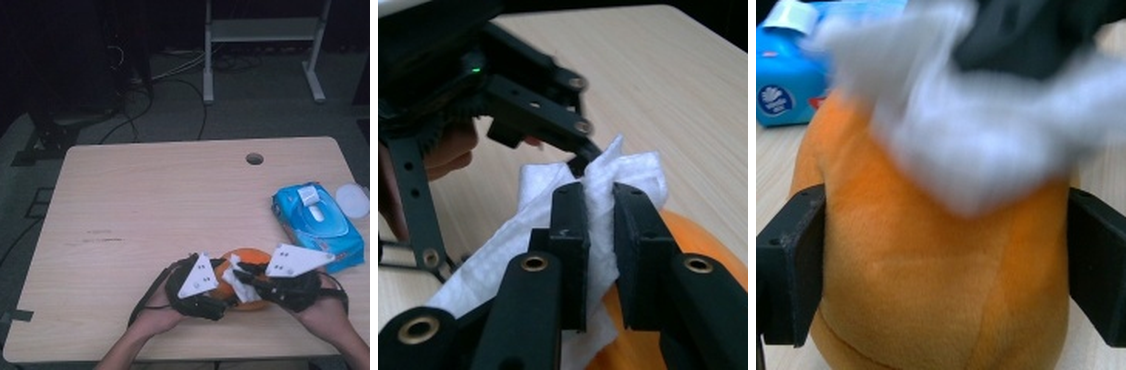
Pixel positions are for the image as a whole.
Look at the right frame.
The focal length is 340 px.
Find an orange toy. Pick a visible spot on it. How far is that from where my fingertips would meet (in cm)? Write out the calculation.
Where the fingertips would meet: at (939, 205), depth ~ 11.4 cm
Orange toy: at (931, 269), depth ~ 7.0 cm
Ahead = object depth - fingertip depth = 7.0 - 11.4 = -4.4 cm
Right of the fingertips ~ -0.5 cm
Down from the fingertips ~ 1.0 cm
Distance = sqrt(ahead**2 + right**2 + down**2) = sqrt((-4.4)**2 + (-0.5)**2 + 1.0**2) = 4.5 cm
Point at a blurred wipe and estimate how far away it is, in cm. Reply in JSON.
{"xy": [986, 142], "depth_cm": 5.8}
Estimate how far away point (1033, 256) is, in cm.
7.2
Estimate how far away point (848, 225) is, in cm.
7.6
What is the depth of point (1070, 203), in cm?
8.5
